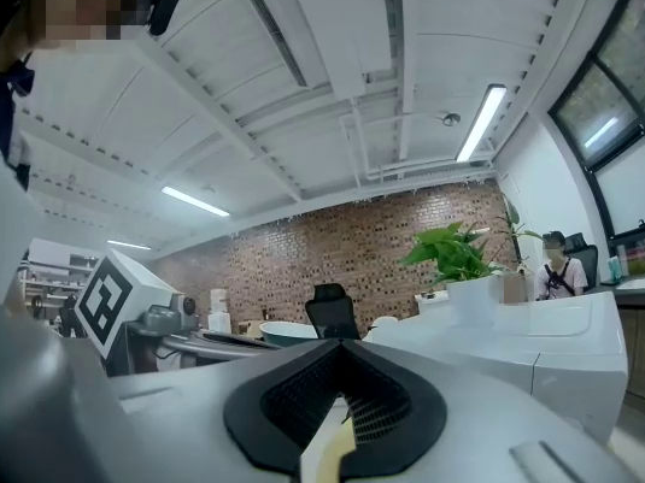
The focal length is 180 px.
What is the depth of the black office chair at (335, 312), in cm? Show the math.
Physical size ~ 44.8 cm
Opposite edges: (308, 318), (352, 309)
Apparent size = sqrt((352 - 308)**2 + (318 - 309)**2) = 45 px
Depth = focal length * physical size / apparent size = 180 * 44.8 / 45 = 179.2 cm
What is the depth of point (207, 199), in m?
2.84
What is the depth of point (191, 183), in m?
2.31
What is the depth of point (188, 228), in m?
3.68
